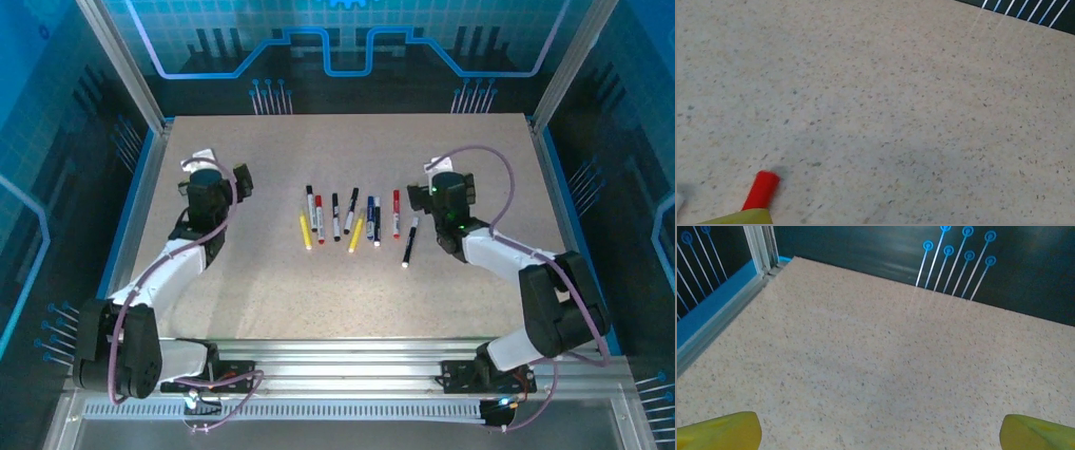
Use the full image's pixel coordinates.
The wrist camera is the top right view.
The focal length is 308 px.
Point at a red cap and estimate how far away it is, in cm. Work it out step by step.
Pixel: (761, 189)
Opposite edges: (750, 188), (773, 197)
Apparent size = √((773 − 750)² + (197 − 188)²) = 25 px
True size ≈ 1.6 cm
Depth = focal length × true size ÷ apparent size = 308 × 1.6 ÷ 25 = 19.7 cm
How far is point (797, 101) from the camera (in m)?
0.270
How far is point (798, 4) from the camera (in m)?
0.342
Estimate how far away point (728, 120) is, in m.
0.242
